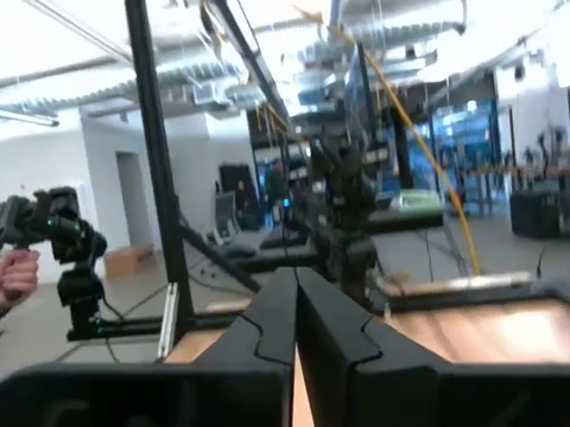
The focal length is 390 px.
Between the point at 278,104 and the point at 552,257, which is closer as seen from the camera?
the point at 552,257

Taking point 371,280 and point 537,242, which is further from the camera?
point 537,242

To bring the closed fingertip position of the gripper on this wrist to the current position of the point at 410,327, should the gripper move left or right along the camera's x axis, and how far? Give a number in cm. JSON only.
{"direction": "right", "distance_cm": 21.7}

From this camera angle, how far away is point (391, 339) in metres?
0.067

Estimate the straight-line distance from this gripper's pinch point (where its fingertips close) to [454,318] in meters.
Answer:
0.692

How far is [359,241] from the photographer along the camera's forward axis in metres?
0.779

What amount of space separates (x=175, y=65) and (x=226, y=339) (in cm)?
469.8

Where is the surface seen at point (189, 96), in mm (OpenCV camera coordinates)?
(-1188, -1450, 4728)

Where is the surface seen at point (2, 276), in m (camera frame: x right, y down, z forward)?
(-0.434, 0.098, 0.564)

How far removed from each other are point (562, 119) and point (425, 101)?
145.0 cm

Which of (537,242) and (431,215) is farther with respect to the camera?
(537,242)

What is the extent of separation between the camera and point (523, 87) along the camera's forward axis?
461.2 cm

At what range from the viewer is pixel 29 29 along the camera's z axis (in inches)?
134.91

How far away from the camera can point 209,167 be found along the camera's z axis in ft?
15.793

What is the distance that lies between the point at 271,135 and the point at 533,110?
9.891 ft

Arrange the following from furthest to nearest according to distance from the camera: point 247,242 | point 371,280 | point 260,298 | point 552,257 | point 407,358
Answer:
point 552,257 > point 247,242 > point 371,280 > point 260,298 > point 407,358

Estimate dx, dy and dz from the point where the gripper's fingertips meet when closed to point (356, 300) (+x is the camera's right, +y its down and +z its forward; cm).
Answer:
(13.7, 15.3, 66.1)

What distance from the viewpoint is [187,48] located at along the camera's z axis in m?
4.067

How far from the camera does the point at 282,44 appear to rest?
168.33 inches

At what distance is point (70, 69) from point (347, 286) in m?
4.522

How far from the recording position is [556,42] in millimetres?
4375

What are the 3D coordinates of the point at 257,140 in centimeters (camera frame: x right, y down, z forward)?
(-35.7, -91.8, 485.8)

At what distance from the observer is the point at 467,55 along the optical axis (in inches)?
189.80

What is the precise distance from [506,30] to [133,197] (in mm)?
5049

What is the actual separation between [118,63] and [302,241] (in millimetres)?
3911

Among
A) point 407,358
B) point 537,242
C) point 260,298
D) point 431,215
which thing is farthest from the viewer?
point 537,242

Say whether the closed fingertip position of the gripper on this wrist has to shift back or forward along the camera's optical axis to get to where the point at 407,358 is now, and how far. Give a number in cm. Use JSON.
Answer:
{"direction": "back", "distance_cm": 4.9}
